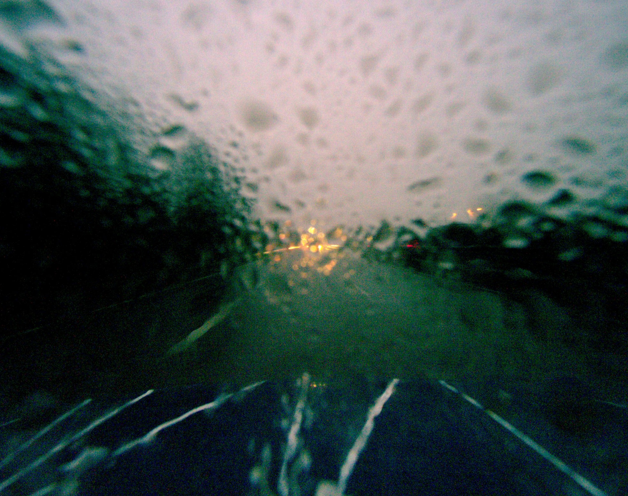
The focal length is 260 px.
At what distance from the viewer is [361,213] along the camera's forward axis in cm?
391

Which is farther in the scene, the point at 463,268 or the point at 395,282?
the point at 463,268

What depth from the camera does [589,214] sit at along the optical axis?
22.6m

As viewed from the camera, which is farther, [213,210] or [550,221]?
[550,221]

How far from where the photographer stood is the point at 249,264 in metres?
24.9

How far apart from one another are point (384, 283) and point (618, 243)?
18.8 m

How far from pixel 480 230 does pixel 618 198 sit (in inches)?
2103

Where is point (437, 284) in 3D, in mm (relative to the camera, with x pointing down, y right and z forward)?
(1335, 4566, 9881)

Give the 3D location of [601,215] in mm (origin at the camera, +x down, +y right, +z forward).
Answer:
(-2340, 20356, 19182)

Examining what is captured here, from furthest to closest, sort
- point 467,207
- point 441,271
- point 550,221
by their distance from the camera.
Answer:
point 467,207 → point 550,221 → point 441,271

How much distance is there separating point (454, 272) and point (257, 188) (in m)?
29.2

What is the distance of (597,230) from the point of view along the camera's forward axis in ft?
62.2

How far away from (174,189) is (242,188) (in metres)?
11.4

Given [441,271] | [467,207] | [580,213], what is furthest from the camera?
[467,207]

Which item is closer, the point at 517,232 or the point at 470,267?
the point at 470,267

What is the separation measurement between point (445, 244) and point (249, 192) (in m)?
29.4

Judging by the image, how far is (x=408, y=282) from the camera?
10.4 meters

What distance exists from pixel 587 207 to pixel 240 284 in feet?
98.5

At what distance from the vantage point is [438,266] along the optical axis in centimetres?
1492

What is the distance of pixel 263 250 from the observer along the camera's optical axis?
2233 inches

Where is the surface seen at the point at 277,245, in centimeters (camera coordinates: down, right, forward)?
(-56, -1091, 7575)

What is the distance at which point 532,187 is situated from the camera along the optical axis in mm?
25687

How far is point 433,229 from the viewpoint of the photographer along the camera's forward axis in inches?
1957
